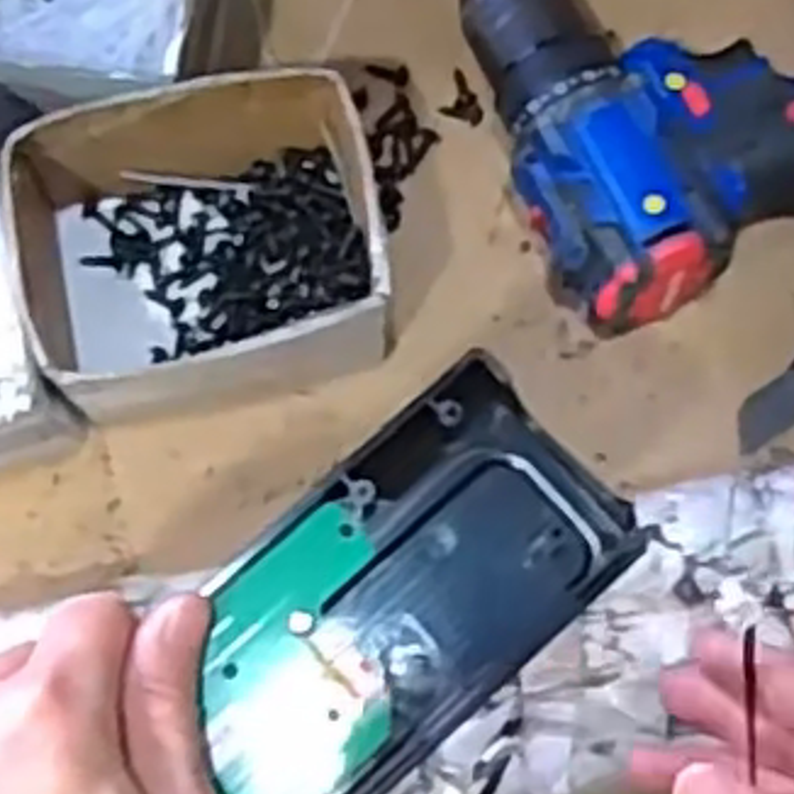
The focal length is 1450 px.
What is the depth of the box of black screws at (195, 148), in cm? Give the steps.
Edge pixels: (15, 284), (380, 208)
Actual size ≈ 13.2 cm
Apparent size = √((380 − 15)² + (284 − 208)²) = 373 px
Distance = focal length × actual size ÷ apparent size = 1450 × 13.2 ÷ 373 = 51.3 cm
